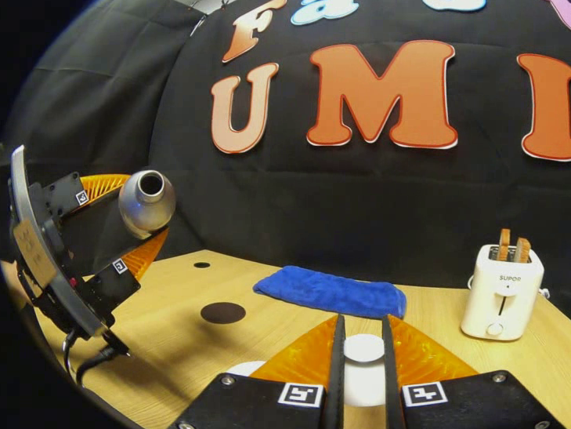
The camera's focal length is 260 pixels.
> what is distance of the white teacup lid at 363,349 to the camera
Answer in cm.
11.0
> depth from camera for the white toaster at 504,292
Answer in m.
0.254
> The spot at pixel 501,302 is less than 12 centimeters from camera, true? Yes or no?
No.
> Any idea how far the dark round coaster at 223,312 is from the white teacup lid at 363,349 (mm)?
481
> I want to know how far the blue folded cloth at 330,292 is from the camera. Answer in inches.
22.9
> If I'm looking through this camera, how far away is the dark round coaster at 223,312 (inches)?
20.5
